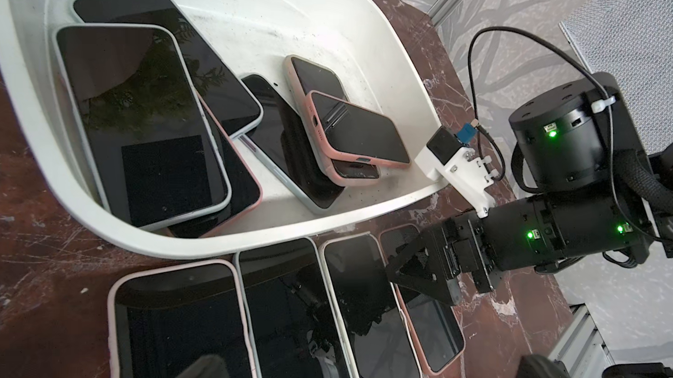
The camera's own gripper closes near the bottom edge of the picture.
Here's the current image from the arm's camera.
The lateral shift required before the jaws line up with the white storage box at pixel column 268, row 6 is 11.9cm left.
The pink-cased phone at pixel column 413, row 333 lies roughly 24.2cm from the fingertips.
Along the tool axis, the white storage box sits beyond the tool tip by 35.2cm.
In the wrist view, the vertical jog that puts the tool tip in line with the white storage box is 11.5cm up.
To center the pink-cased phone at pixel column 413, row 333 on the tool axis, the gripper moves 4.5cm right and 17.3cm down.
